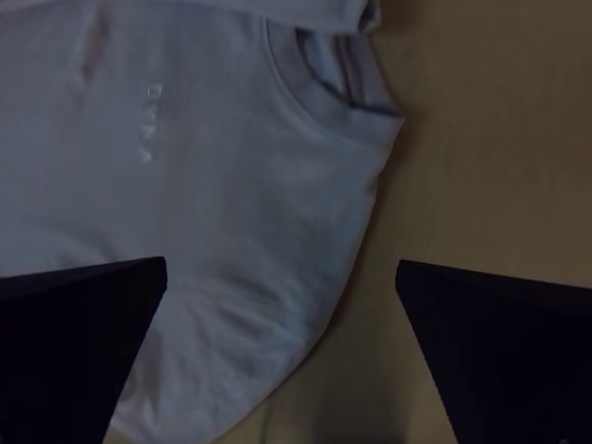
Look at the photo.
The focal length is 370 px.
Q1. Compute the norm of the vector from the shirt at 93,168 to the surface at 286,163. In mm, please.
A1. 141

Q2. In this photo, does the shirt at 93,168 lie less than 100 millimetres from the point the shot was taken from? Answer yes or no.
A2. No

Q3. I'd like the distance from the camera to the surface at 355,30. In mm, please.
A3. 201

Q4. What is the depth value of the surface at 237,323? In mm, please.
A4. 242

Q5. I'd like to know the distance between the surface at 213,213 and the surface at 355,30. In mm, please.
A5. 149

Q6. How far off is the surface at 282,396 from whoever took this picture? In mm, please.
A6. 251

